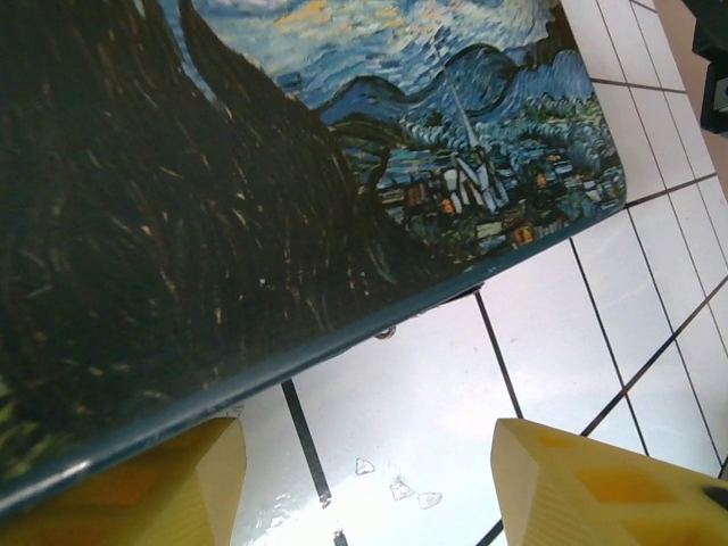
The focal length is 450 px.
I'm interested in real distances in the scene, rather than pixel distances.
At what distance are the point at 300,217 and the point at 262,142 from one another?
0.037 ft

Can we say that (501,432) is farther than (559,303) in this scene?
No

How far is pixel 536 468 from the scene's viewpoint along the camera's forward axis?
0.235ft

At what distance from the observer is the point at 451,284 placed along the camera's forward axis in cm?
7.6

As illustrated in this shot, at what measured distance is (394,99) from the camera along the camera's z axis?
7.7 centimetres

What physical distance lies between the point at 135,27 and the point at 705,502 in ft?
0.313

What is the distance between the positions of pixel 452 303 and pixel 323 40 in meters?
0.134

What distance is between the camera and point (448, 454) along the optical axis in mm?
165

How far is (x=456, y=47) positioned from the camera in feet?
0.303

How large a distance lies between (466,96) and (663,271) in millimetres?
327

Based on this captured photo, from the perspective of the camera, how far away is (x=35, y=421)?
0.042m

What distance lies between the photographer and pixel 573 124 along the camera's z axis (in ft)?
0.385

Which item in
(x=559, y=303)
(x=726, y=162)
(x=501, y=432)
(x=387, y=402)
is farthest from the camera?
(x=726, y=162)

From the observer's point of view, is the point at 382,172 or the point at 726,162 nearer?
the point at 382,172

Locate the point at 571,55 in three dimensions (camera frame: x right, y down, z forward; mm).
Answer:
(60, -63, 127)

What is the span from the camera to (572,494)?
0.204 feet

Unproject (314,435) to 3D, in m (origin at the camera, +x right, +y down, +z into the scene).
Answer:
(-0.014, 0.048, 0.135)
